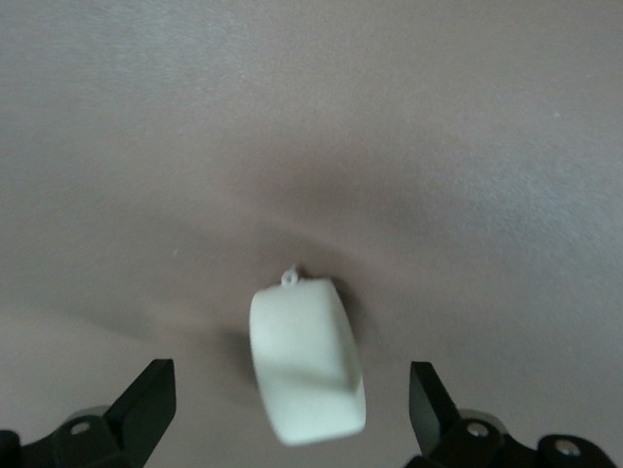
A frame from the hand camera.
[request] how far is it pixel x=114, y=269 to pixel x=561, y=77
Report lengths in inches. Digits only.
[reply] 7.6
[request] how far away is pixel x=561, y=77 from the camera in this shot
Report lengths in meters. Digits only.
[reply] 0.151
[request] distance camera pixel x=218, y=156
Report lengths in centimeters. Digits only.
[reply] 16.0
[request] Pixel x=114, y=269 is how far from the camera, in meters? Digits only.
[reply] 0.174
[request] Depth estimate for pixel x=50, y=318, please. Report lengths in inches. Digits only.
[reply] 7.1
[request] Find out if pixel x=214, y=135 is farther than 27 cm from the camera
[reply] No
